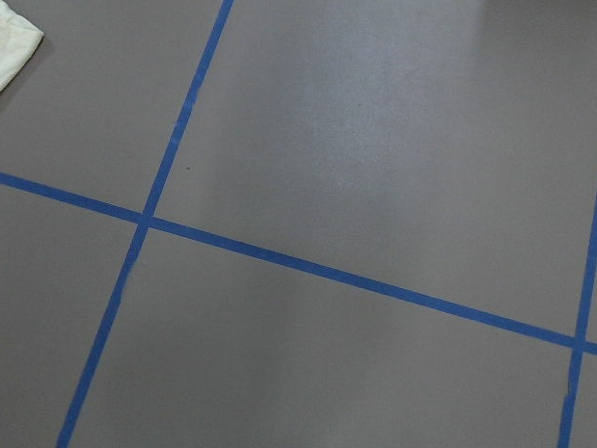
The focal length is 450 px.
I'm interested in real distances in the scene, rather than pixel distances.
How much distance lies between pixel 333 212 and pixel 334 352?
12.3 centimetres

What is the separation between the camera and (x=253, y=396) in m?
0.373

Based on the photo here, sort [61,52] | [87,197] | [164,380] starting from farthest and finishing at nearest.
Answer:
[61,52] > [87,197] > [164,380]

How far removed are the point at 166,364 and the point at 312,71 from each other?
30.1cm

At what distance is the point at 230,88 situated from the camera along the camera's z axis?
42.7 centimetres

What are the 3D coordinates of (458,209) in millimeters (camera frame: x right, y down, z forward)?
(148, -13, 414)

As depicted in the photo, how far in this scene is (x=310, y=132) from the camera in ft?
1.385

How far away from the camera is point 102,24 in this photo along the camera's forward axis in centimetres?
43.5

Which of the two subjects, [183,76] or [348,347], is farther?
[183,76]

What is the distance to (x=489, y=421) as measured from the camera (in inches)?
14.90

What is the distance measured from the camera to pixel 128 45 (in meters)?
0.432

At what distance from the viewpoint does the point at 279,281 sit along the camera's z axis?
39.3 centimetres

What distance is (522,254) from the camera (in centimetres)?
40.8

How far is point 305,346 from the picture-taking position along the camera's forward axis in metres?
0.383

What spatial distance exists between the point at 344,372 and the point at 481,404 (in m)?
0.120

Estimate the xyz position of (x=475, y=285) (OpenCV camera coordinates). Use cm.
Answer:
(15.9, 5.5, 40.1)

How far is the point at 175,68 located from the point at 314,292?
251 millimetres

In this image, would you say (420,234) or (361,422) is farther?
(420,234)

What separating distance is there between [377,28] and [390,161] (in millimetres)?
140

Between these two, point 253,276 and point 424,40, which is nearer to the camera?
point 253,276

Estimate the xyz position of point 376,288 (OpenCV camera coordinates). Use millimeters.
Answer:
(69, 57, 396)

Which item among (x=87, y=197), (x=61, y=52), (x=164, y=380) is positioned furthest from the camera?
(x=61, y=52)

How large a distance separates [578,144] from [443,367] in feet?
0.832
